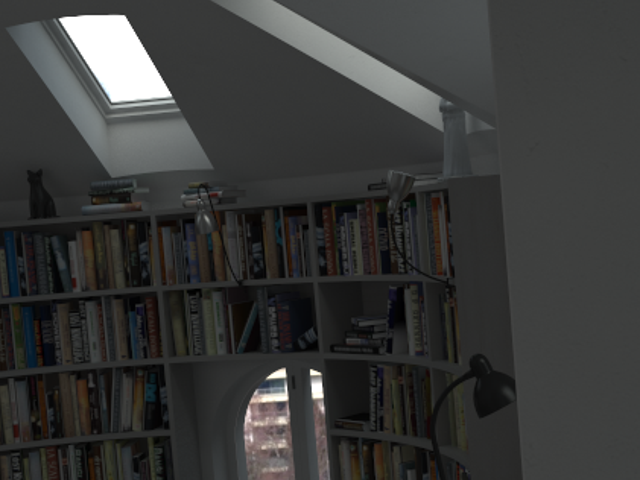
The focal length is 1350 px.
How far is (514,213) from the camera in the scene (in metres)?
2.38

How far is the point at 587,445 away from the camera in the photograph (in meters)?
2.36

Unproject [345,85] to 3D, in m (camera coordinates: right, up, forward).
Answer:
(0.12, 0.68, 6.00)

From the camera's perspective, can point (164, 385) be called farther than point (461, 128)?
Yes

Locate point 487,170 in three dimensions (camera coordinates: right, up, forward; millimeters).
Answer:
(746, 308, 5985)

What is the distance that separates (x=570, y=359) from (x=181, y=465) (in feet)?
16.5

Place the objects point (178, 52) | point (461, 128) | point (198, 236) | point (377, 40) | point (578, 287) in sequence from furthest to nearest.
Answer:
point (198, 236) → point (178, 52) → point (461, 128) → point (377, 40) → point (578, 287)

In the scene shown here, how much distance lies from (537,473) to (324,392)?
14.1 ft

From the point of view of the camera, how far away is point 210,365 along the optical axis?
741 centimetres

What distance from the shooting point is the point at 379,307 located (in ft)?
22.2

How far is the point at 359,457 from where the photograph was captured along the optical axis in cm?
657

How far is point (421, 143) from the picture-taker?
246 inches

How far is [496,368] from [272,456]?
23360 mm

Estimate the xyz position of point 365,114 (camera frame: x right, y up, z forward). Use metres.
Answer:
(0.21, 0.58, 6.23)

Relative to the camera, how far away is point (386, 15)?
12.8 feet

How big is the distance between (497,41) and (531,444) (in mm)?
720

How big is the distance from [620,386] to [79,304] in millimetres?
5220

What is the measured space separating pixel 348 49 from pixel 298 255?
1251mm

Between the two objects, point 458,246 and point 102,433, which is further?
point 102,433

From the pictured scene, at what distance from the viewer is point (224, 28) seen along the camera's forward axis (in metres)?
5.99

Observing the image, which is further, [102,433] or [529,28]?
[102,433]

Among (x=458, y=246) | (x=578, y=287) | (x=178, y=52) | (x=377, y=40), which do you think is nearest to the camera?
(x=578, y=287)

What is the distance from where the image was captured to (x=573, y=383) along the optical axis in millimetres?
2364
